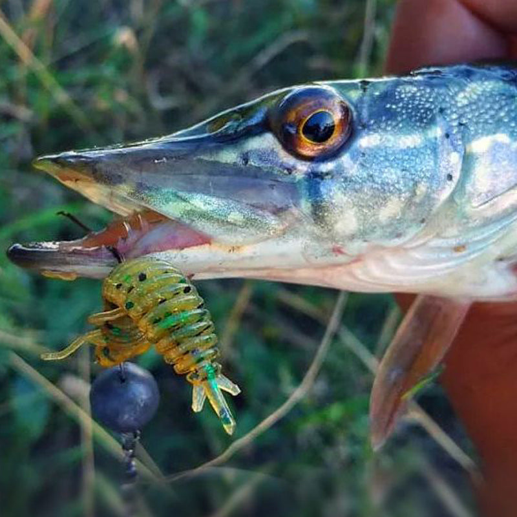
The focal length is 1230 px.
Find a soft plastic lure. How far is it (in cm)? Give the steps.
Pixel: (161, 326)
Edge pixels: (103, 284), (235, 394)
Span in pixels = √((235 - 103)² + (394 - 284)²) = 172 px
True span ≈ 3.1 cm
Distance = focal length × true span / span in pixels = 1230 × 3.1 / 172 = 22.2 cm
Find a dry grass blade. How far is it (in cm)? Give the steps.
Pixel: (287, 404)
Edge pixels: (174, 480), (345, 294)
Span in pixels = √((345 - 174)² + (480 - 294)²) = 253 px
True span ≈ 6.4 cm
Distance = focal length × true span / span in pixels = 1230 × 6.4 / 253 = 31.1 cm
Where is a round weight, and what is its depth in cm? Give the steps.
Pixel: (124, 397)
Edge pixels: (92, 412), (156, 383)
Span in pixels = √((156 - 92)² + (412 - 383)²) = 70 px
True span ≈ 1.3 cm
Distance = focal length × true span / span in pixels = 1230 × 1.3 / 70 = 22.8 cm
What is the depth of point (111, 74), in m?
0.421
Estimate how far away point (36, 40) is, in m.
0.418
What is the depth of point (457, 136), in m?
0.265
